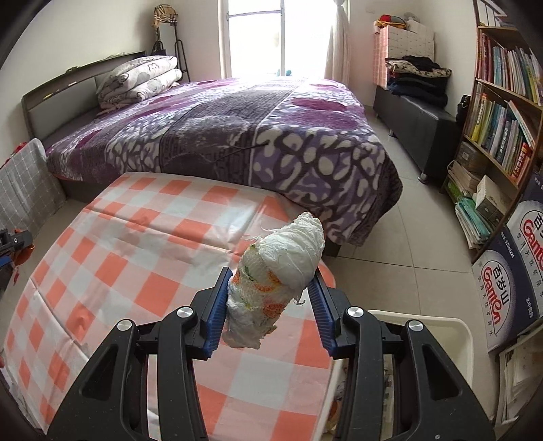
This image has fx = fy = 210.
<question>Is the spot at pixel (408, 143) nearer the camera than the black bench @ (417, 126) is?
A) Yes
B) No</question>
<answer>B) No</answer>
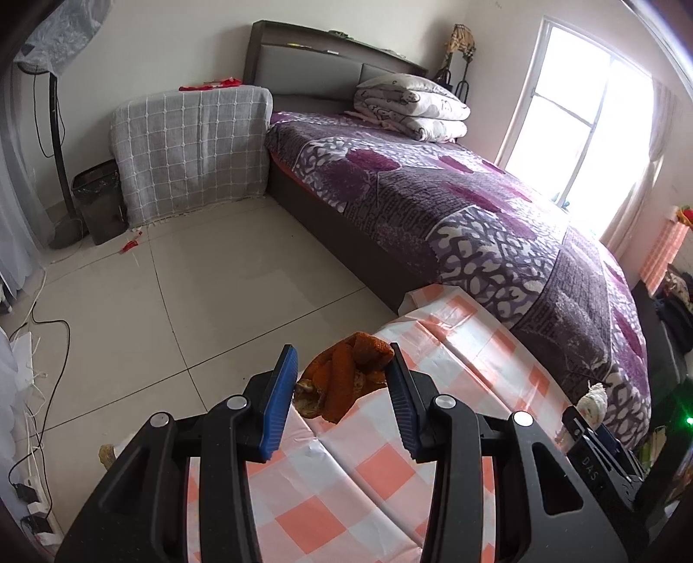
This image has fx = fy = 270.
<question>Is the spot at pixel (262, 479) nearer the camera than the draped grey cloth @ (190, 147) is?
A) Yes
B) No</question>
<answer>A) Yes</answer>
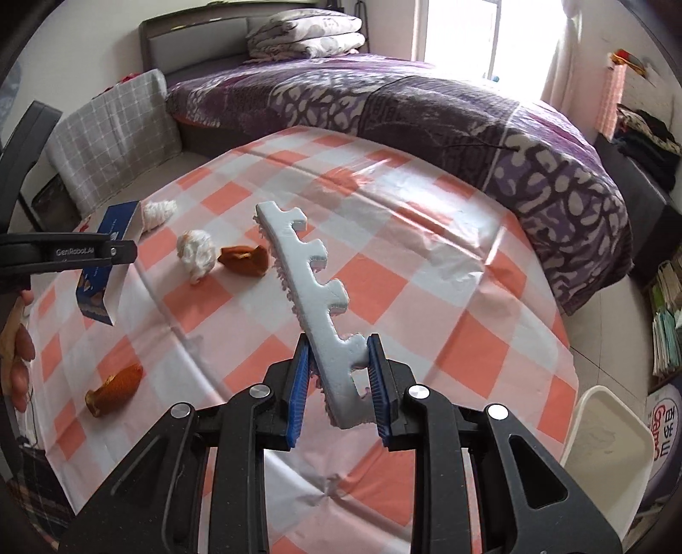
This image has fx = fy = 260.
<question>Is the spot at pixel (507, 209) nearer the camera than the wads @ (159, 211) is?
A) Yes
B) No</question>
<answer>B) No</answer>
